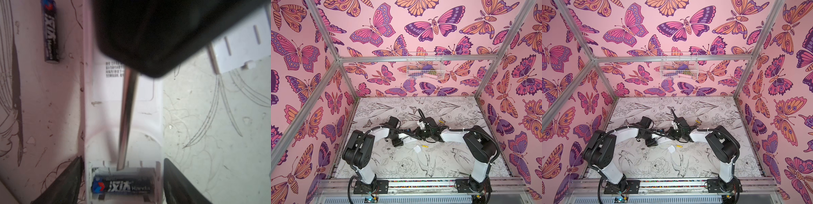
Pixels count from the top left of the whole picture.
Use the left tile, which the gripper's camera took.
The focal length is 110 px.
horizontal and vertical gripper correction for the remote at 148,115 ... Right by 1.9 cm; up by 4.5 cm
